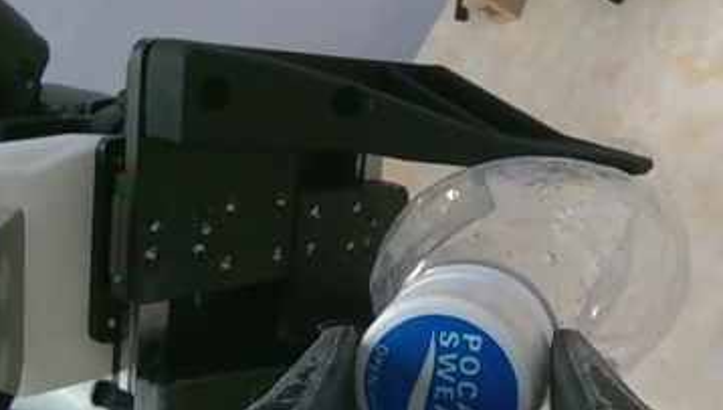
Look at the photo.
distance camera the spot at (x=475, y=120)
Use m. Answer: 0.230 m
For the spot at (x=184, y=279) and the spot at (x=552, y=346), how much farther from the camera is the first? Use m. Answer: 0.082 m
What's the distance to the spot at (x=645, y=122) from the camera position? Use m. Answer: 0.417 m
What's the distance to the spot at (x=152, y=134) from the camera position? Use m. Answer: 0.200 m
